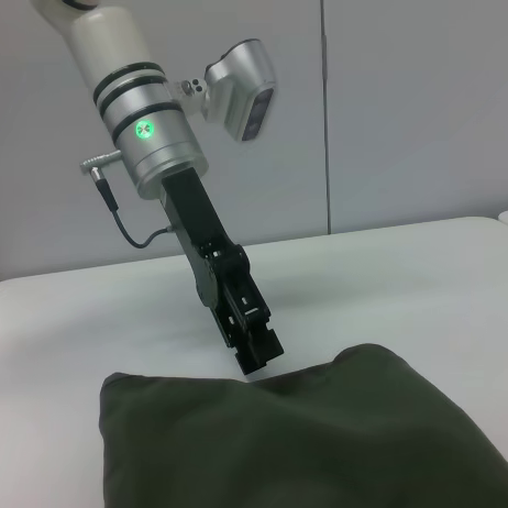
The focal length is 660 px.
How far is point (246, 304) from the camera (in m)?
0.458
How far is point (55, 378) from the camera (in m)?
0.527
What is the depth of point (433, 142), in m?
0.802
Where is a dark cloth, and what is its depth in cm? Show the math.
Pixel: (345, 442)
Opposite edges: (102, 436), (484, 436)
Size in the image = 484 - 102 = 382 px
Physical size ≈ 23.1 cm
Depth = focal length × physical size / size in the image = 660 × 23.1 / 382 = 39.9 cm
